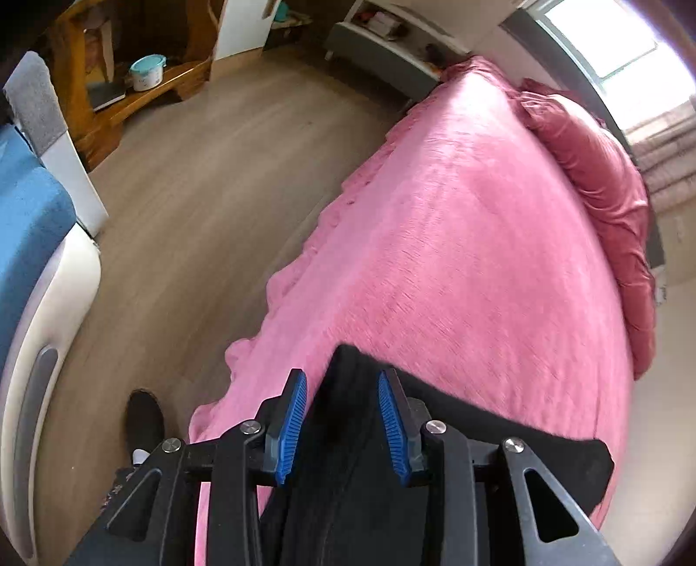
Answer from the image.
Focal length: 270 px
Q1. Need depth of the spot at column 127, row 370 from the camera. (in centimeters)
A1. around 40.5 cm

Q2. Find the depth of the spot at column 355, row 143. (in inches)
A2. around 34.4 in

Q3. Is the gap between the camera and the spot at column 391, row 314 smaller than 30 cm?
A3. yes

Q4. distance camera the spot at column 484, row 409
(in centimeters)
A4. around 14.8 cm

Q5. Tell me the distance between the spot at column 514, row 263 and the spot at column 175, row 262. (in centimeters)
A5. around 62.5 cm

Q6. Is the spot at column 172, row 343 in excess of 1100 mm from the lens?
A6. no

